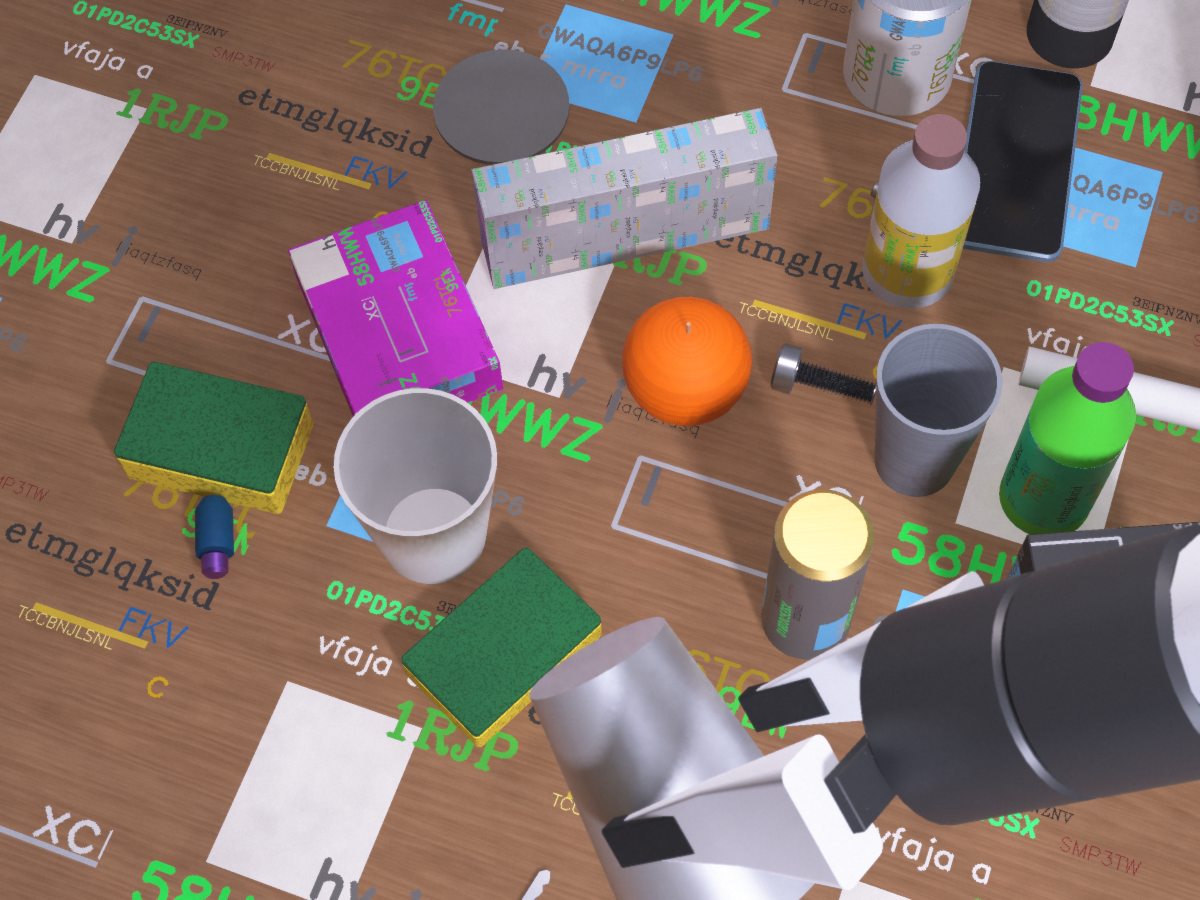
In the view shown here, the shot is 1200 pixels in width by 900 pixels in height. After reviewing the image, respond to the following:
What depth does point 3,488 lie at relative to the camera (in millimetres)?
1195

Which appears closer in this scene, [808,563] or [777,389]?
[808,563]

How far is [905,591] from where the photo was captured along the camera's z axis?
1.155 meters

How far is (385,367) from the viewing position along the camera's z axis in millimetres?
1184

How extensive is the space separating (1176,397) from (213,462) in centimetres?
58.6

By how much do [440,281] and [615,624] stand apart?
243 mm

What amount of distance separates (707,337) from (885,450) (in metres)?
0.125

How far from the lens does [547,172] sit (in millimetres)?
1185

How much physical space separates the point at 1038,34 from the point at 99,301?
2.136 ft

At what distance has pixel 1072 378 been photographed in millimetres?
1040

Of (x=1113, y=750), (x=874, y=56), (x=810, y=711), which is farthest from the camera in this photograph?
(x=874, y=56)

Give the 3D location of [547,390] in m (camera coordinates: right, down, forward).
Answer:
(-0.033, -0.038, 1.218)

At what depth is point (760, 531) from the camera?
1.174 metres

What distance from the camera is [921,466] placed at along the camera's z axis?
1.130 m

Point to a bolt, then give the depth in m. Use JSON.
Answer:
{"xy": [816, 376], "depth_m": 1.197}

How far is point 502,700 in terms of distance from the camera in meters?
1.102

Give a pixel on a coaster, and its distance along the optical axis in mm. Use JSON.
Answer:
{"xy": [501, 106], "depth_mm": 1307}

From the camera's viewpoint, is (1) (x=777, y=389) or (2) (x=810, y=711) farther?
(1) (x=777, y=389)

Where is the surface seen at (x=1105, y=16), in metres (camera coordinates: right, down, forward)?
(0.332, -0.285, 1.269)
